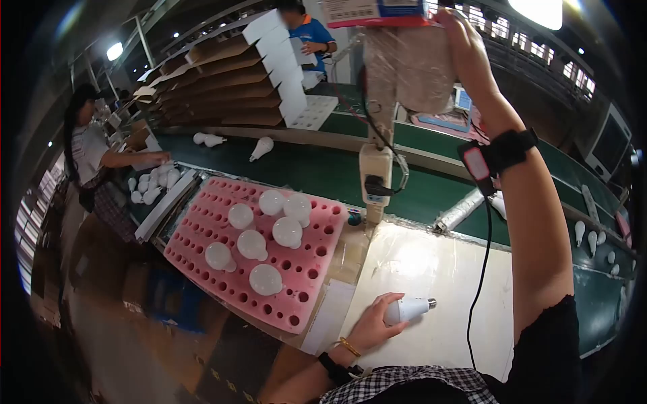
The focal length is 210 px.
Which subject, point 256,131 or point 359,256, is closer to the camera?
point 359,256

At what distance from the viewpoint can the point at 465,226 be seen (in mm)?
534

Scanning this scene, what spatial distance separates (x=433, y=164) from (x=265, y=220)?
564mm

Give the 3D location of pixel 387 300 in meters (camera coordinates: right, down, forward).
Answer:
(0.114, 0.195, 0.368)

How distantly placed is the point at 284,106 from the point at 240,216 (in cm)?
52.2

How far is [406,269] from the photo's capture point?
1.559 ft

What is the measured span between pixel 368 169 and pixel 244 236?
0.303 m

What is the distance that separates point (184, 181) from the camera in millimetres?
749

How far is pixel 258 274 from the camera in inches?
15.16

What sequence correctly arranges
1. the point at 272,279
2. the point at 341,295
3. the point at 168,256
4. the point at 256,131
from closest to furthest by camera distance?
the point at 272,279 → the point at 341,295 → the point at 168,256 → the point at 256,131

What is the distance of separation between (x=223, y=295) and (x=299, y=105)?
81.6cm

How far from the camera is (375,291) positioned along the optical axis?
450 mm

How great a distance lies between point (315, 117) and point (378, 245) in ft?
2.093

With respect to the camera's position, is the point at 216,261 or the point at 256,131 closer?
the point at 216,261

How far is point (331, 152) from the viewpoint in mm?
917

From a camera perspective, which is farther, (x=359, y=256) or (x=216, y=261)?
(x=359, y=256)

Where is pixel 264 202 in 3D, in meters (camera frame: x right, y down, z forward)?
(-0.166, 0.000, 0.498)

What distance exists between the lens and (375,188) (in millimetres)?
351

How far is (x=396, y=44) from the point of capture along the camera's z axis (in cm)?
18.3

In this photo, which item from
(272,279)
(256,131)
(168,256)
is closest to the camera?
(272,279)

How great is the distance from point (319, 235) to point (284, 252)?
0.098 m

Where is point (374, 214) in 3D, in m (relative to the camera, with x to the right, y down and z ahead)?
(0.109, 0.030, 0.515)

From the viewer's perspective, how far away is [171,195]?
0.712 metres
